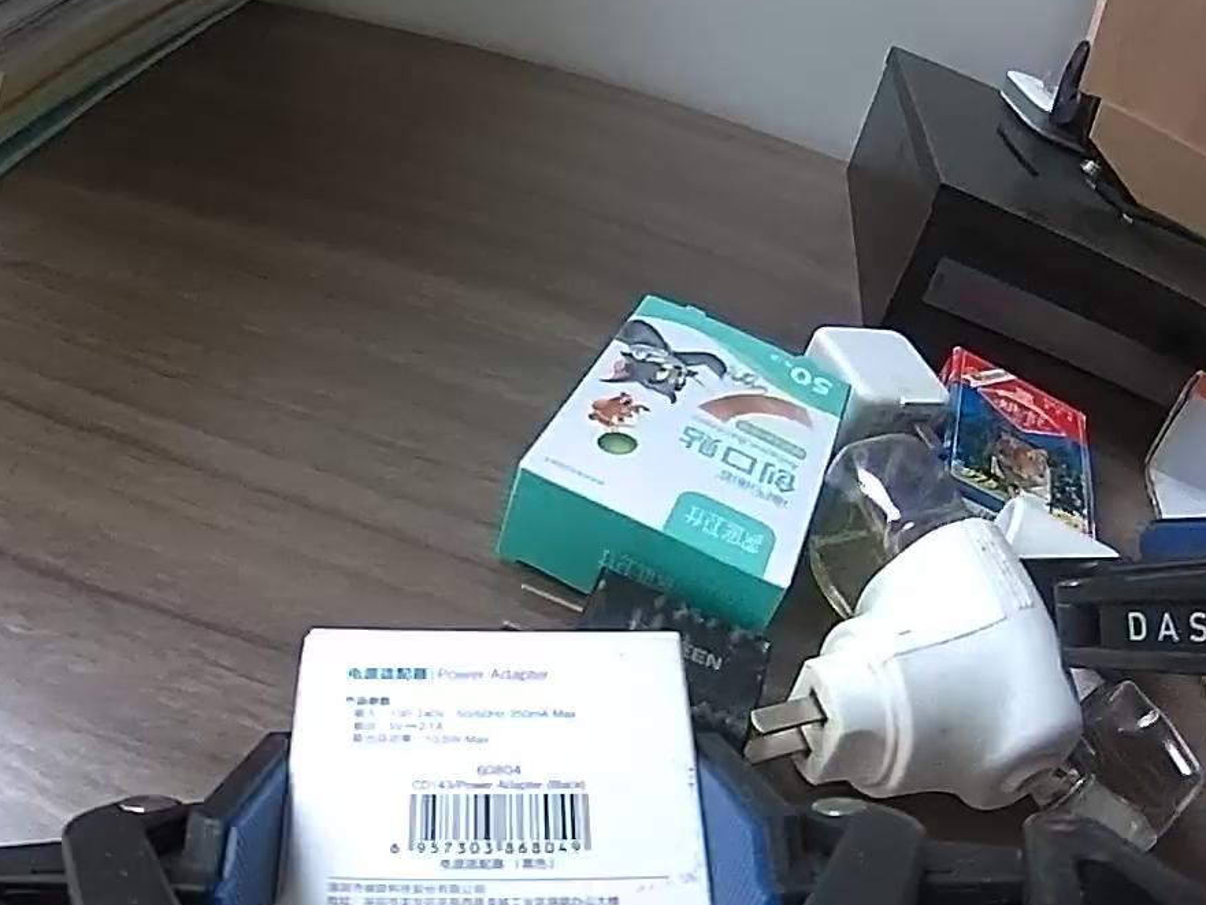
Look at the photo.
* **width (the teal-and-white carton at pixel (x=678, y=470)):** 7.0 centimeters
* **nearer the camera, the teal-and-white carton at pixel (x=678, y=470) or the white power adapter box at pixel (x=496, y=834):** The white power adapter box
